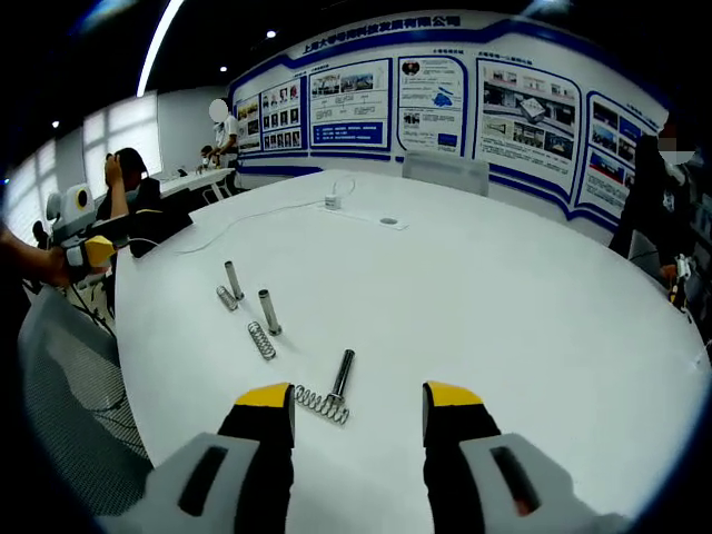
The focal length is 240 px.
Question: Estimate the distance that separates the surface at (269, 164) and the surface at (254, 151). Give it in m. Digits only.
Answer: 0.53

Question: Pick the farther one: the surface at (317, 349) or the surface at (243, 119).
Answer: surface at (243, 119)

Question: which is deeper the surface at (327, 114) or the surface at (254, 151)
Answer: surface at (254, 151)

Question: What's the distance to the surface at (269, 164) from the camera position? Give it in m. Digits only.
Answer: 3.32

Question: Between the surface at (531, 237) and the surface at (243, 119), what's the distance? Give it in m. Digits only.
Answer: 4.62

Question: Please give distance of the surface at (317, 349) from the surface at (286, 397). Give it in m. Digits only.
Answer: 0.16

